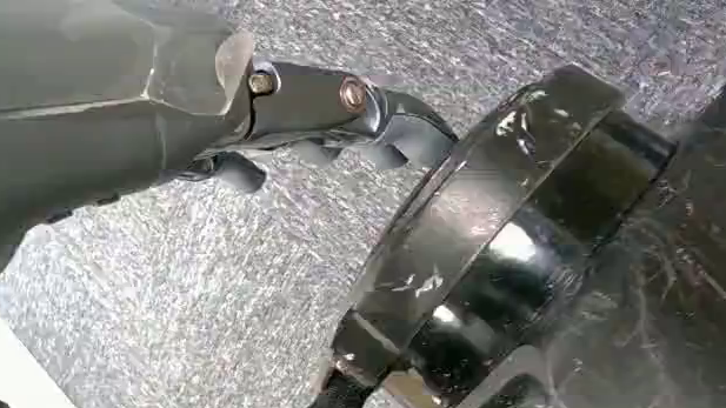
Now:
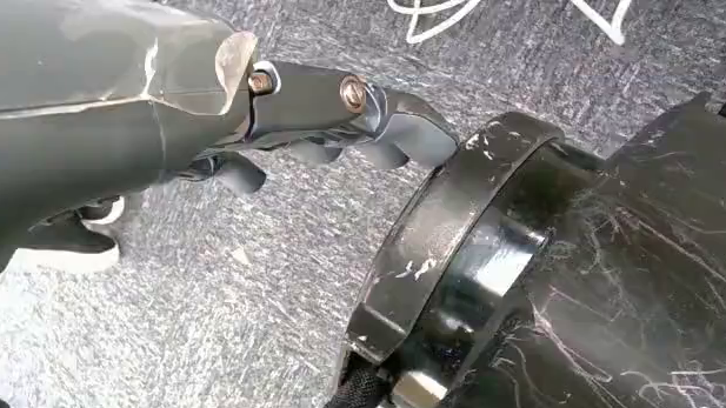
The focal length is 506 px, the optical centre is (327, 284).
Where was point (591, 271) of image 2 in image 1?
[629, 342]
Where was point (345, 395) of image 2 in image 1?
[328, 399]
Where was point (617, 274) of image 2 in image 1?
[660, 350]
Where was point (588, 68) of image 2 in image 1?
out of view
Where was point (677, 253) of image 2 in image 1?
out of view
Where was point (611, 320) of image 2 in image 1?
out of view
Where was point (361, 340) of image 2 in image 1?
[348, 359]
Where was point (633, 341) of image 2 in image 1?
out of view
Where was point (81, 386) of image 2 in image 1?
[85, 258]
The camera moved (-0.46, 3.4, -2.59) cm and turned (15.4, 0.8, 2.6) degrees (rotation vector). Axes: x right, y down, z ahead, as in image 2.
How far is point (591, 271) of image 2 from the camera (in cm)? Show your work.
Match in image 1: (629, 342)
Lens distortion: small
Without the rotation = (629, 342) rotated by (-15.4, -0.8, -2.6) degrees = (645, 472)
Disparity in y = 472 - 271 = 201 px
Pixels from centre = 472 - 284 = 188 px
Depth = (focal length * move down - pixels from centre * move ahead) / disparity = (506 * 3.4 - 188 * (-2.59)) / 201 = (1720.4 - (-486.92)) / 201 = 2207.32 / 201 = 11.0 cm
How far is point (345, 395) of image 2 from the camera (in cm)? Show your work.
Match in image 1: (328, 399)
Lens distortion: small
Without the rotation = (328, 399) rotated by (-15.4, -0.8, -2.6) degrees = (330, 555)
Disparity in y = 555 - 395 = 160 px
Pixels from centre = 555 - 284 = 271 px
Depth = (focal length * move down - pixels from centre * move ahead) / disparity = (506 * 3.4 - 271 * (-2.59)) / 160 = (1720.4 - (-701.89)) / 160 = 2422.29 / 160 = 15.1 cm
